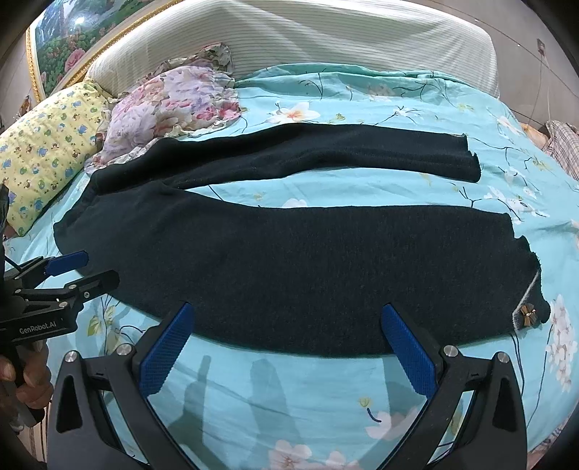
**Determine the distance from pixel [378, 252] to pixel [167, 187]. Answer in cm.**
26.4

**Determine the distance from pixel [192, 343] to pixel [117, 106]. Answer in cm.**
72.5

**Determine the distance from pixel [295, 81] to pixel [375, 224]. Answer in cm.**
45.0

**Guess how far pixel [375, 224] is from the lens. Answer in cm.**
15.8

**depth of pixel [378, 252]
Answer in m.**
0.142

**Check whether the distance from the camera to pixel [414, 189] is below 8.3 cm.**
No

